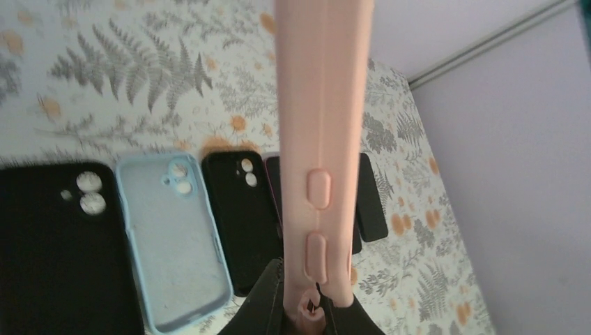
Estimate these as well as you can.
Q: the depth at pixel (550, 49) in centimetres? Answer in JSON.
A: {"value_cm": 66.7}
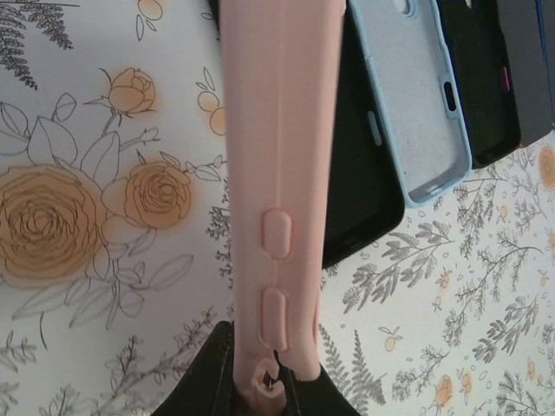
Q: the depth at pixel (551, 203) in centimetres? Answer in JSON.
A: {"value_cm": 35.8}
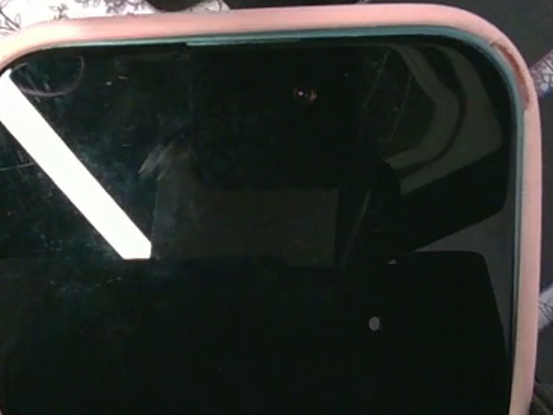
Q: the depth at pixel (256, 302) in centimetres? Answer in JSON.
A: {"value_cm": 8.5}
